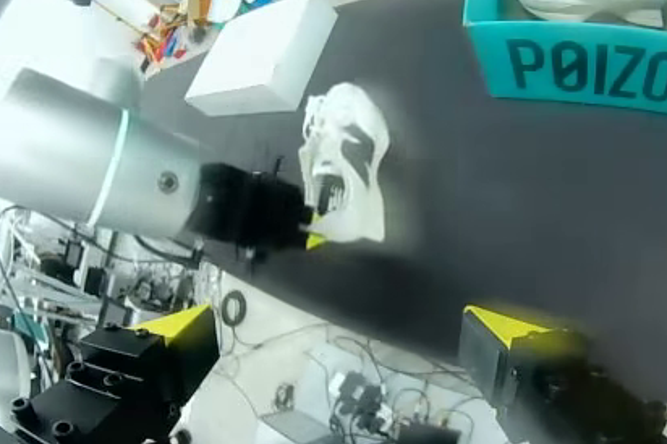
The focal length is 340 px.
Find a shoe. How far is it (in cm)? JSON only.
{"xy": [347, 161], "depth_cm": 46.8}
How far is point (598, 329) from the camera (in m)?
0.30
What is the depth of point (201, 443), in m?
1.46
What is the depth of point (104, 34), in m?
3.58
